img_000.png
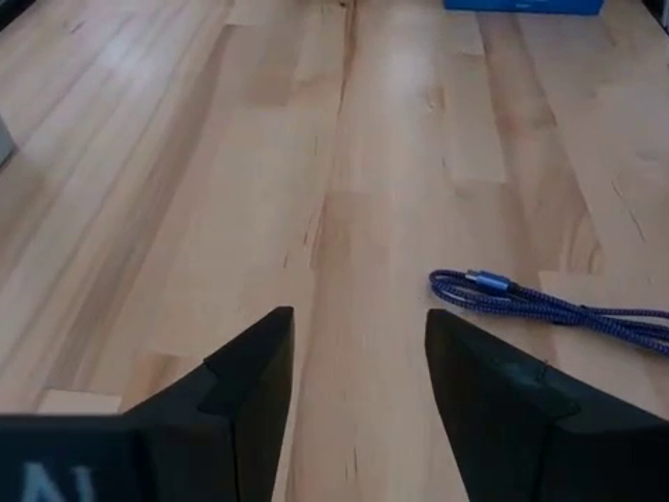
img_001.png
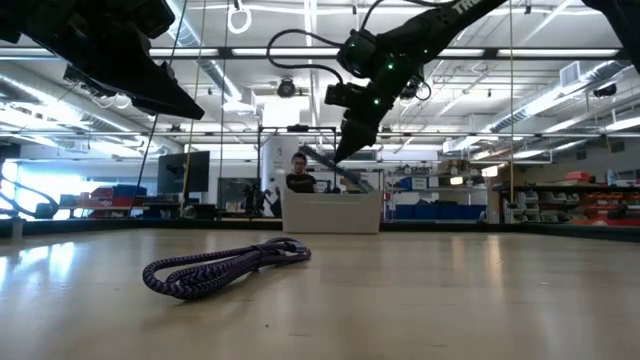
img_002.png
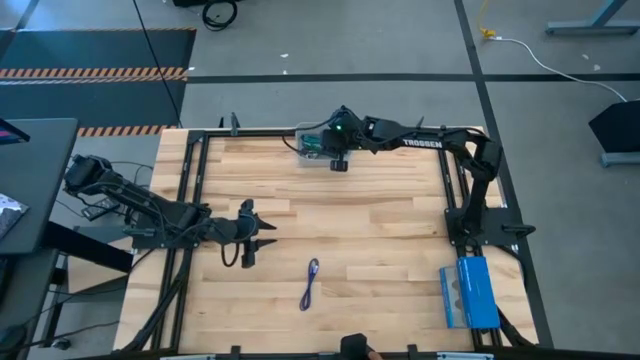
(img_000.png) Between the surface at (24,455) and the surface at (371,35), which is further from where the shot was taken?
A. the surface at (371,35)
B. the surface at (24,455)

A

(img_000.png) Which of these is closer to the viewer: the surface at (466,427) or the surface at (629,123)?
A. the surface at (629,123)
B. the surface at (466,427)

B

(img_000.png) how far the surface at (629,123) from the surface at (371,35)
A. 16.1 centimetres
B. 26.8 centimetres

B

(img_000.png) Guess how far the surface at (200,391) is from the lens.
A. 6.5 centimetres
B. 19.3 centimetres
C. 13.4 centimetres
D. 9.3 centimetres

A

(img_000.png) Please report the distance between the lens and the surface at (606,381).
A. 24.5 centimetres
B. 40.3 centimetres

A

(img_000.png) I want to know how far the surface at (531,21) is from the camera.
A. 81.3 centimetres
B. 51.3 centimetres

B

